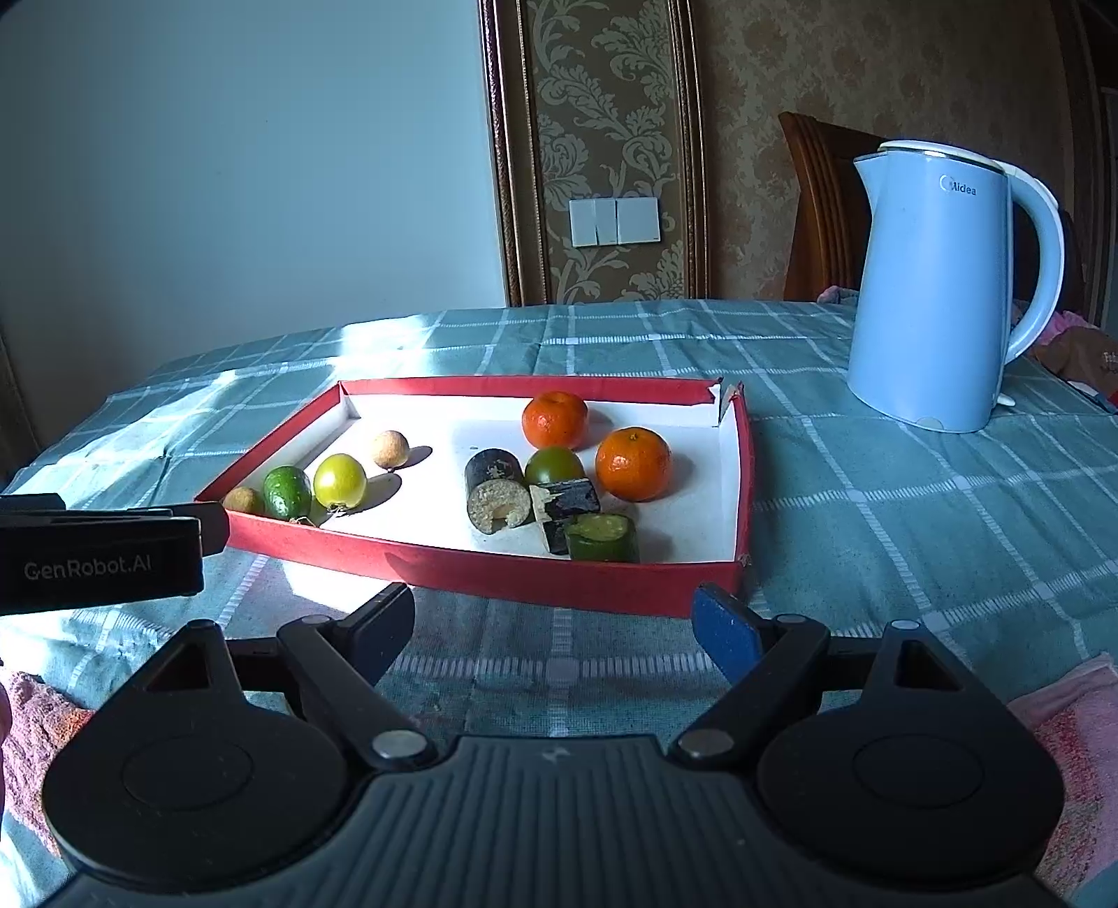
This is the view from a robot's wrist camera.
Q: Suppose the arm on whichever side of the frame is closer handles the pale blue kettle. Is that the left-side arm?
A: no
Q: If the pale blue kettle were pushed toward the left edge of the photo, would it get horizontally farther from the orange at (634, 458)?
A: no
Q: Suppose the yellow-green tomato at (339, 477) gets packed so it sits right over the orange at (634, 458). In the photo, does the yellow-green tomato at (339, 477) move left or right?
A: right
